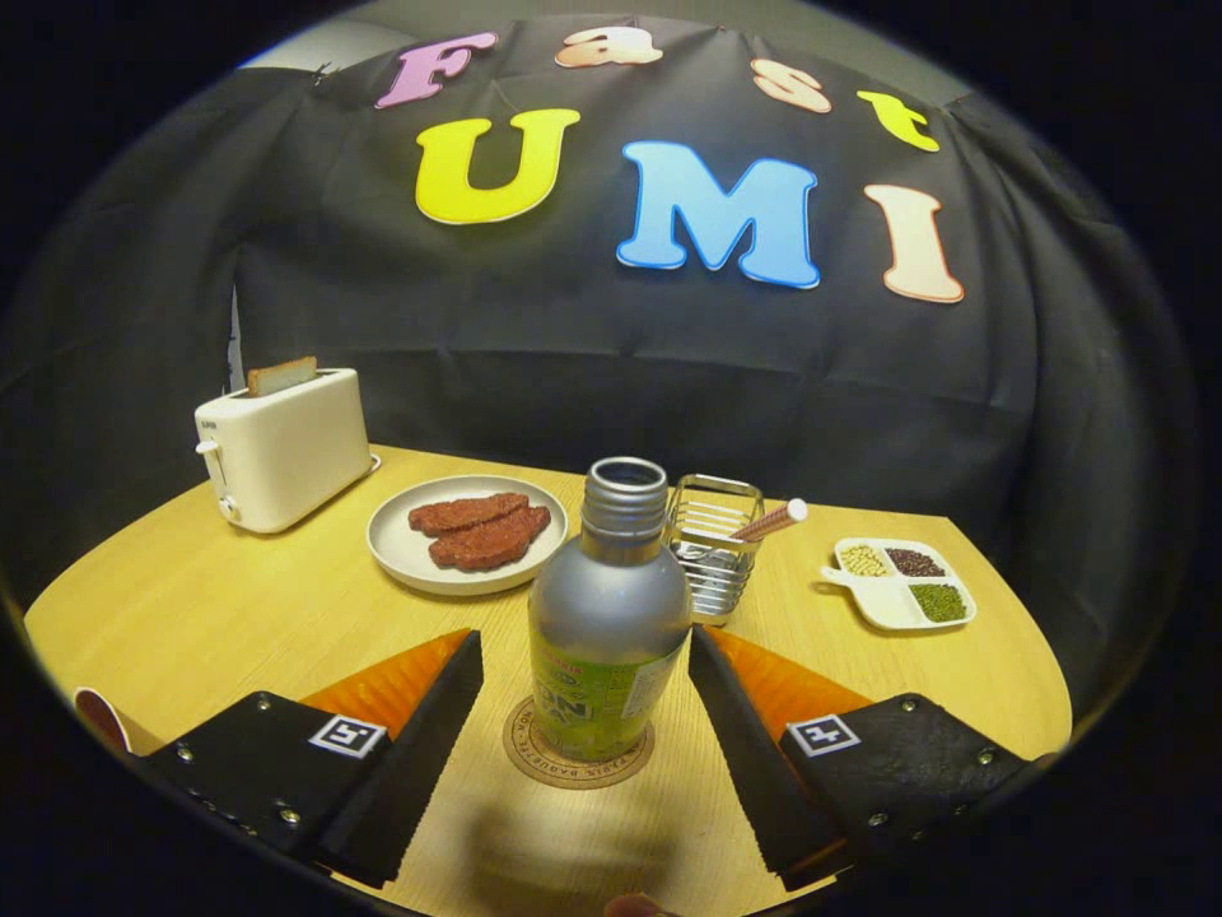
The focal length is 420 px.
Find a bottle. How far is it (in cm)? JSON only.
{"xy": [609, 611], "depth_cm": 11.8}
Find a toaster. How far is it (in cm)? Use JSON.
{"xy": [284, 445], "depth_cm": 38.2}
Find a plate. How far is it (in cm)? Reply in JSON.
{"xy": [399, 548], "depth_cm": 36.9}
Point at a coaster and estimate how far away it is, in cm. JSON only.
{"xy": [574, 773], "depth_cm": 17.3}
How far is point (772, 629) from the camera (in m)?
0.287
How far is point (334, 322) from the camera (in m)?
0.690
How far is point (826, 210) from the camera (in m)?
0.449
